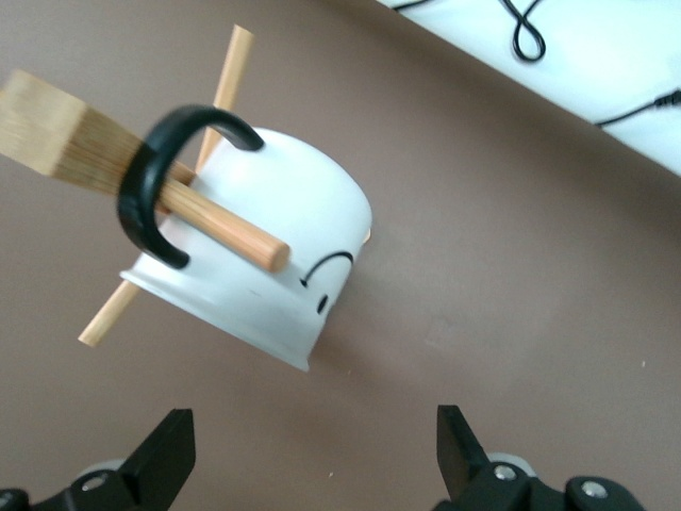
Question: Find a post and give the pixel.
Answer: column 53, row 133

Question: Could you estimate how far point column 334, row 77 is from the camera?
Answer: 0.467 meters.

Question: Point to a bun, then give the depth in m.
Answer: No bun in this image.

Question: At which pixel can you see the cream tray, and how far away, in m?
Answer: No cream tray in view.

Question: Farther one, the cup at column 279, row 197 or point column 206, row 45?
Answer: Point column 206, row 45.

